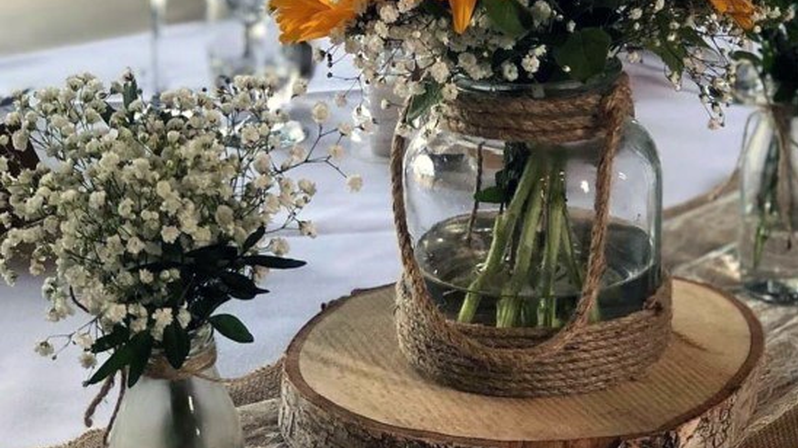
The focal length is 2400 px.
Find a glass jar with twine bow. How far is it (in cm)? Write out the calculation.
Position in the image: (532, 242)
Edge pixels: (529, 393), (532, 88)
Size in the image = √((532 - 529)² + (393 - 88)²) = 305 px
Real size ≈ 17.5 cm
Depth = focal length × real size / size in the image = 2400 × 17.5 / 305 = 137.7 cm
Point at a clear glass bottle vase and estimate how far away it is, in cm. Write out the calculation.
Position in the image: (532, 218)
Edge pixels: (407, 204), (660, 233)
Size in the image = √((660 - 407)² + (233 - 204)²) = 255 px
Real size ≈ 14.6 cm
Depth = focal length × real size / size in the image = 2400 × 14.6 / 255 = 137.4 cm
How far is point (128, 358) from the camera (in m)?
1.187
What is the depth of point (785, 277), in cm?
162.2
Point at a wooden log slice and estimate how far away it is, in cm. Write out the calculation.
Position in the image: (516, 437)
Edge pixels: (280, 419), (752, 406)
Size in the image = √((752 - 280)² + (419 - 406)²) = 472 px
Real size ≈ 26.7 cm
Depth = focal length × real size / size in the image = 2400 × 26.7 / 472 = 135.8 cm
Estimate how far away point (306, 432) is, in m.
1.382
